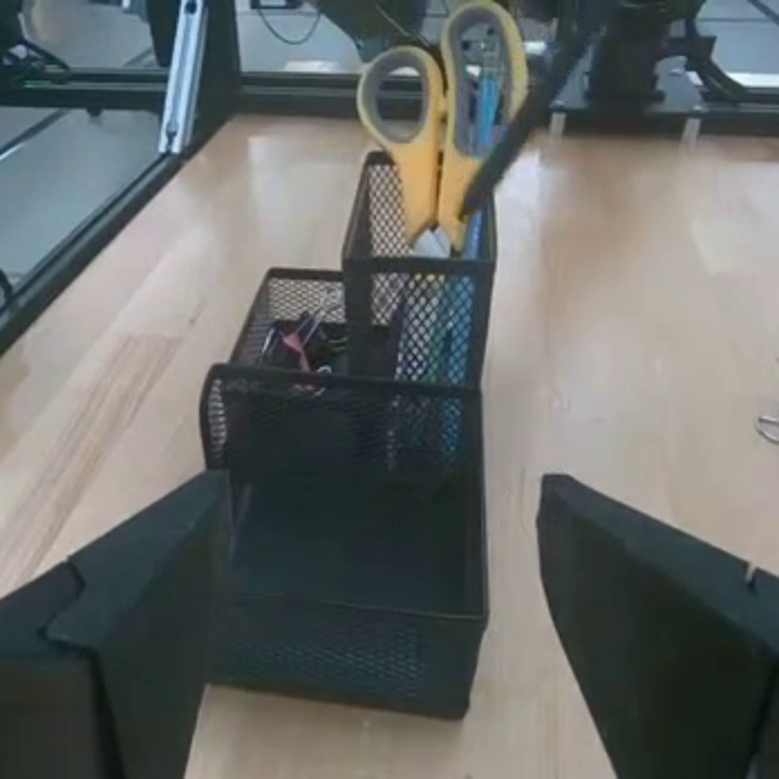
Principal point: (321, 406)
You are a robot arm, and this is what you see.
What translation, in inches, carries the fingertip point onto the yellow-handled scissors? Express it along the camera axes: x right, y forward, z up.
=> (1.4, 7.4, 4.8)
